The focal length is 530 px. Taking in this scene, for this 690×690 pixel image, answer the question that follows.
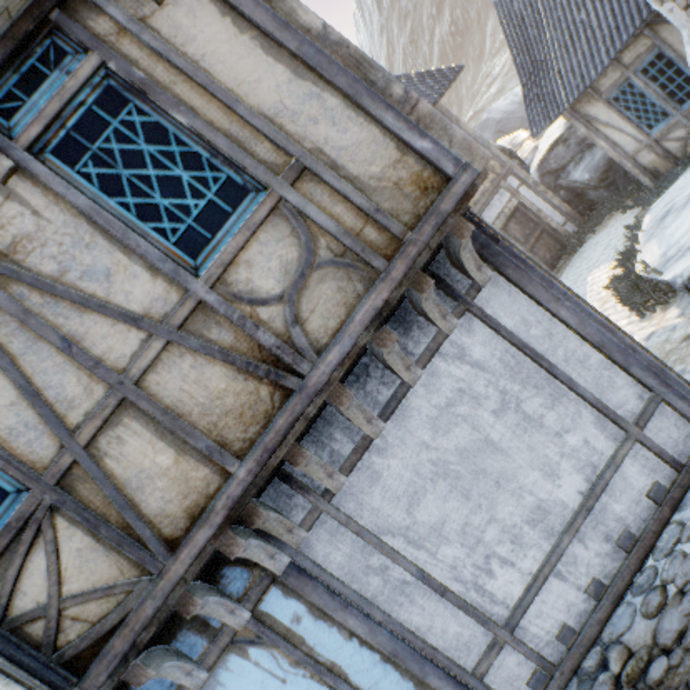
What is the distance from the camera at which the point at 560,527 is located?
4.26 meters

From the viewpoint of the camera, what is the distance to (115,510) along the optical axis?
10.9 feet

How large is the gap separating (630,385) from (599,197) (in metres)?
13.7

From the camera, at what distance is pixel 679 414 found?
178 inches

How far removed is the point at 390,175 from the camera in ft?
12.6

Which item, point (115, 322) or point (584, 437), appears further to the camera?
point (584, 437)

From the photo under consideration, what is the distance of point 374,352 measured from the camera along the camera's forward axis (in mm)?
4043

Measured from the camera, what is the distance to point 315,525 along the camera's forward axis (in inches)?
158

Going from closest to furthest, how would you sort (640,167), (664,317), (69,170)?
(69,170) < (664,317) < (640,167)

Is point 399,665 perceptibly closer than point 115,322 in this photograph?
No

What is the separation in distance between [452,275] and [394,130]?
1216mm

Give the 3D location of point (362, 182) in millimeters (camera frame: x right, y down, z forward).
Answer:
(123, -1114, 3808)

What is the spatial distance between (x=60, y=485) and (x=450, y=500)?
110 inches

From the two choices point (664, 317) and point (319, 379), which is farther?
point (664, 317)

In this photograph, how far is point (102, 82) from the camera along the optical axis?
12.0ft

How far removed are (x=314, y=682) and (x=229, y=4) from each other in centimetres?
491

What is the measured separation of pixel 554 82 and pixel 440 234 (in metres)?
11.1

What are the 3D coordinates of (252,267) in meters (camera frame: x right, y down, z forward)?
(-0.62, -0.51, 3.63)

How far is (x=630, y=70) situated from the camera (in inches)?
456

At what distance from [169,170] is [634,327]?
8.65 m

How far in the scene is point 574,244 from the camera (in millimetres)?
16033

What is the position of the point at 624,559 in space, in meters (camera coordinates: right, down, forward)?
(2.31, 1.78, 4.28)

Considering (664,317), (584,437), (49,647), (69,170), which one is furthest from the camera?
(664,317)
